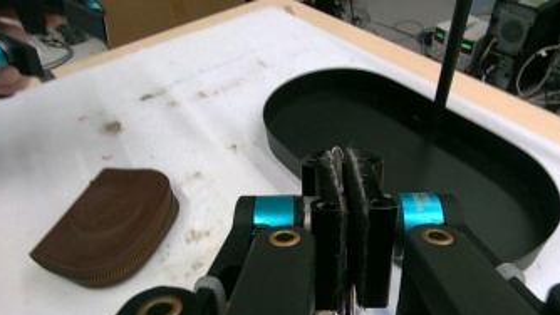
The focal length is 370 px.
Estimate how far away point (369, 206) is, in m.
0.085
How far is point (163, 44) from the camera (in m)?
0.559
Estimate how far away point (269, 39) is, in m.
0.551
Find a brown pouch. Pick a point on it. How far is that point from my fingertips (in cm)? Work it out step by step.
Where the fingertips would meet: at (338, 228), depth ≈ 11.2 cm
Brown pouch: at (99, 245), depth ≈ 27.4 cm
Ahead = object depth − fingertip depth = 27.4 − 11.2 = 16.2 cm
Right of the fingertips ≈ -16.8 cm
Down from the fingertips ≈ 2.5 cm
Total distance = √(ahead² + right² + down²) = √(16.2² + (-16.8)² + 2.5²) = 23.5 cm
